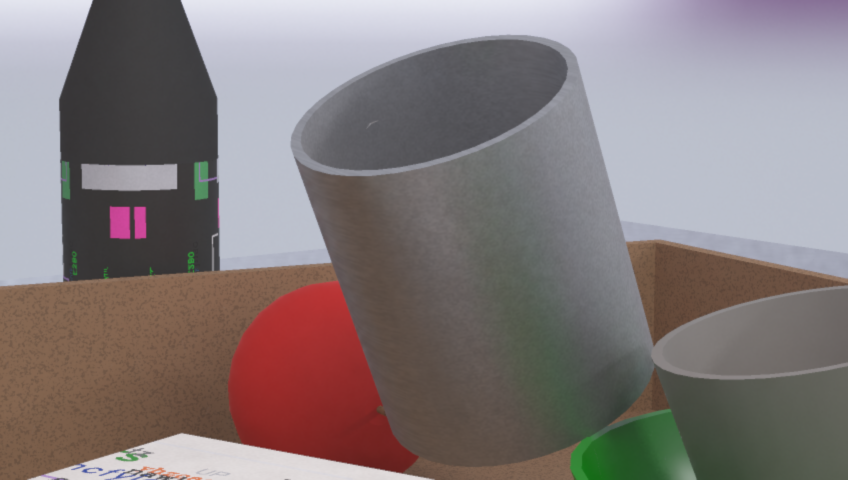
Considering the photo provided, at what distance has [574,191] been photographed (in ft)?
1.52

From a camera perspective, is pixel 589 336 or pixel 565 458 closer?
pixel 589 336

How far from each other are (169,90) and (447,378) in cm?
21.8

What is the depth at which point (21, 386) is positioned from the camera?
619 millimetres

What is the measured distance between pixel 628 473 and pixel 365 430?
11.6cm

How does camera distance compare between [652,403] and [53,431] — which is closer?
[53,431]

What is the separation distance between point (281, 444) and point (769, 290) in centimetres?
20.6

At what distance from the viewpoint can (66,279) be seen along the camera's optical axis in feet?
2.19

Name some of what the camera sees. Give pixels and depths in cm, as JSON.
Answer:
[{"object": "mug", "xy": [479, 248], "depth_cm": 45.6}]

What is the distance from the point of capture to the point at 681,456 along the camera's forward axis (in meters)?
0.52

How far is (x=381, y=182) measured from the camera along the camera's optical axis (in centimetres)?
45.0

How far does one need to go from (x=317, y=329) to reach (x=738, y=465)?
18.3 centimetres

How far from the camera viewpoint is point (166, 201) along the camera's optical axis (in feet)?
2.13

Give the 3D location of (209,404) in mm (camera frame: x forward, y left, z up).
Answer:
(653, 80, -61)

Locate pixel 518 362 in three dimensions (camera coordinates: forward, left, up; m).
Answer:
(0.472, -0.025, -0.033)

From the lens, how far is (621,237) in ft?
1.61

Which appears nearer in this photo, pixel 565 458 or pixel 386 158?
pixel 386 158

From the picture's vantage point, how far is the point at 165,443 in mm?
404
